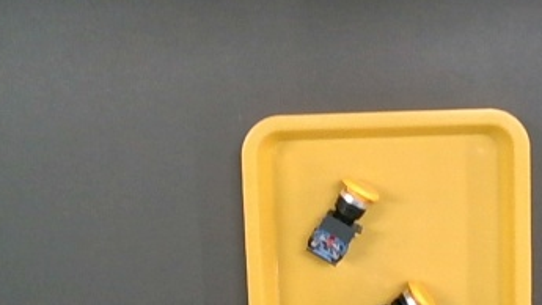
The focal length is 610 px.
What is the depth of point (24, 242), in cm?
61.9
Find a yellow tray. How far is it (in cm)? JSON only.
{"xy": [446, 227], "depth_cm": 58.9}
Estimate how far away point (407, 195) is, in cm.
58.9
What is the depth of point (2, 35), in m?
0.603
